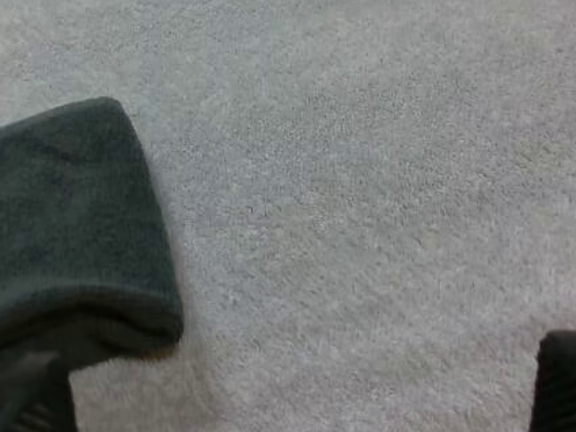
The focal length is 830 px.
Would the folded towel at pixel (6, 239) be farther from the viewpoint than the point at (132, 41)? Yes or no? No.
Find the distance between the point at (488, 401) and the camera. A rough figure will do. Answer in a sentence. The image puts the point at (488, 401) at a depth of 33 centimetres.
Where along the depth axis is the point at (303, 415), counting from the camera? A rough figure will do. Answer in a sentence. The point at (303, 415) has a depth from the camera of 33 centimetres.
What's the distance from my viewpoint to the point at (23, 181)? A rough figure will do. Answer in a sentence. The point at (23, 181) has a depth from the camera of 37 centimetres.
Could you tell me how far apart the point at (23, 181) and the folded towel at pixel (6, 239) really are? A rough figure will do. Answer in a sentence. The 3D distance between the point at (23, 181) and the folded towel at pixel (6, 239) comes to 3 centimetres.
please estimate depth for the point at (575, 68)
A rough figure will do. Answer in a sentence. The point at (575, 68) lies at roughly 45 centimetres from the camera.
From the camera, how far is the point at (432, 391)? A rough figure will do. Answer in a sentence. The point at (432, 391) has a depth from the camera of 34 centimetres.
